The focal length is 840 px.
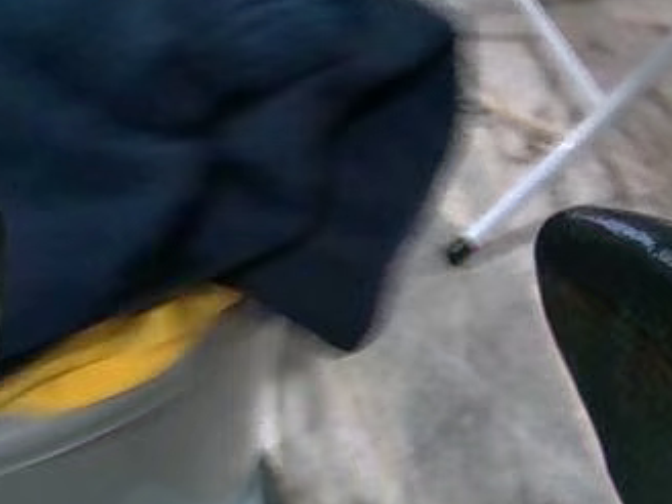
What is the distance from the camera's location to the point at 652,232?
90mm

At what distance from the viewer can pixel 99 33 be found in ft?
0.634

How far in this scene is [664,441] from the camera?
0.277ft

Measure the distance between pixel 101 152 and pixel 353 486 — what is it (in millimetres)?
697

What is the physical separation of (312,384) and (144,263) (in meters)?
0.715

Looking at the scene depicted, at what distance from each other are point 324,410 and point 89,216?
2.349 ft

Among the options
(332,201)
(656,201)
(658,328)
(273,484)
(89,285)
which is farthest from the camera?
(656,201)

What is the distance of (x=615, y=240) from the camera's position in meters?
0.093

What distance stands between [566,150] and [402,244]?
0.798 m

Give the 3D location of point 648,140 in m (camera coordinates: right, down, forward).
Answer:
(0.424, -0.156, 1.196)

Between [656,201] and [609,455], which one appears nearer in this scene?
[609,455]

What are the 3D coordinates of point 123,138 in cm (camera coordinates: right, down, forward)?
(-5.1, -2.7, 19.3)

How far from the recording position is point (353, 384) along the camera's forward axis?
90.2cm

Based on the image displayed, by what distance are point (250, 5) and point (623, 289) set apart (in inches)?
6.11

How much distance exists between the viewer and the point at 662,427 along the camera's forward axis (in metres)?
0.085

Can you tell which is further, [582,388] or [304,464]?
[304,464]

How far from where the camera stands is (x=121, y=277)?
0.190 m

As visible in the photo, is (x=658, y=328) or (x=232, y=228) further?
(x=232, y=228)

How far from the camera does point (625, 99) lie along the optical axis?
0.984 metres

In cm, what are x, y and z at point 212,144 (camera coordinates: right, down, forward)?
(-3.1, -2.7, 20.6)

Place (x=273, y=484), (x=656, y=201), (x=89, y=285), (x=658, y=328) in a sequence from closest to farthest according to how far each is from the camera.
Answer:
(x=658, y=328), (x=89, y=285), (x=273, y=484), (x=656, y=201)

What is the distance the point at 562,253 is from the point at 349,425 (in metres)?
0.791

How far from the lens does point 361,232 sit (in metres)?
0.246
